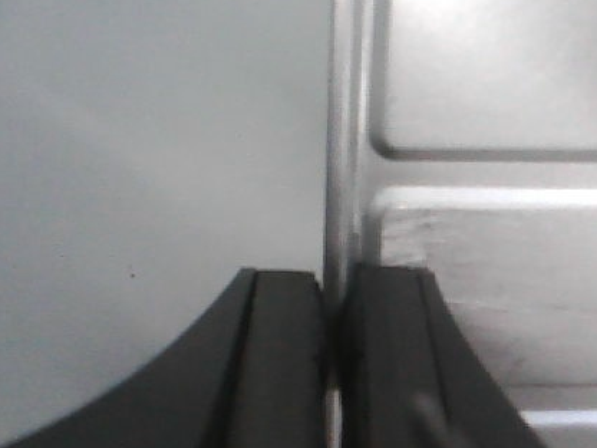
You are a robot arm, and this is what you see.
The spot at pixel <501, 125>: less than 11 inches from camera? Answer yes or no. yes
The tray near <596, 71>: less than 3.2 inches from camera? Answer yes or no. no
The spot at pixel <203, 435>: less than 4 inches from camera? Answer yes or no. yes
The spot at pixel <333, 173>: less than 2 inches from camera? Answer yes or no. no
